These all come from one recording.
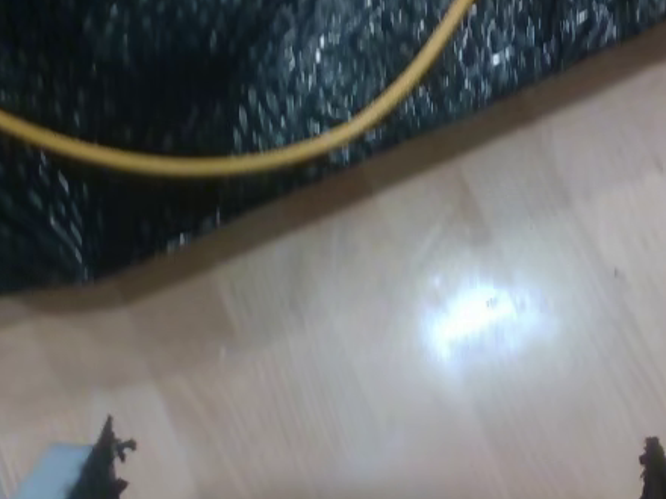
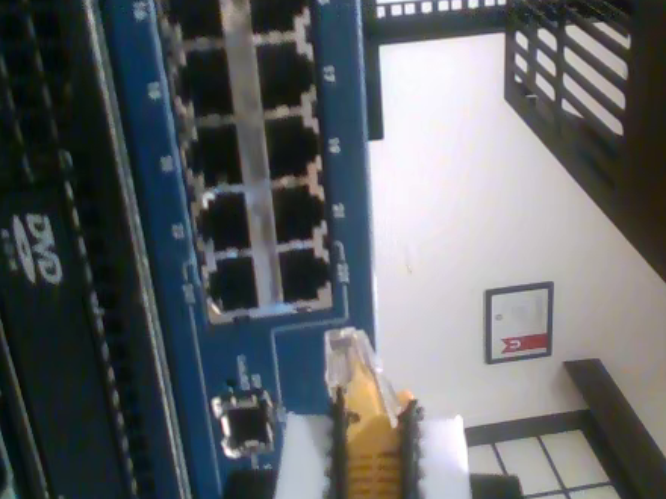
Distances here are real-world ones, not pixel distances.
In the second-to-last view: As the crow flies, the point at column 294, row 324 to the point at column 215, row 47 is 121 mm.
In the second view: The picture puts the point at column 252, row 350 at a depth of 201 mm.
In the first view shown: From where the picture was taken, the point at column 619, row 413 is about 378 mm away.
